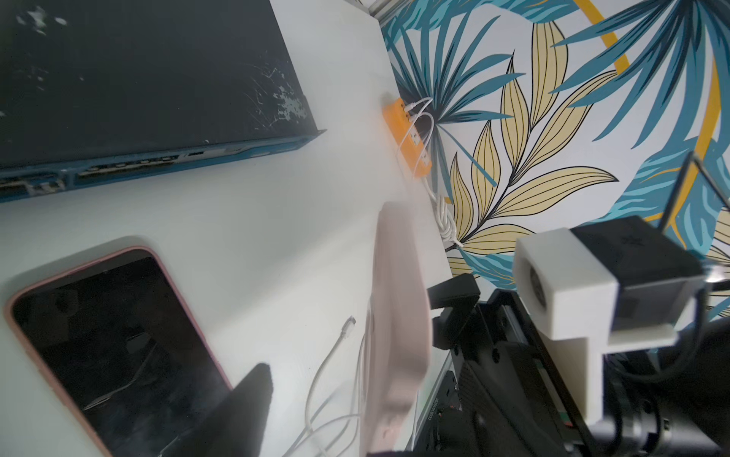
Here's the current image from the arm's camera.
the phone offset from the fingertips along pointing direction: 6.1 centimetres.
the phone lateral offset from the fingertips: Left: 17.3 centimetres.
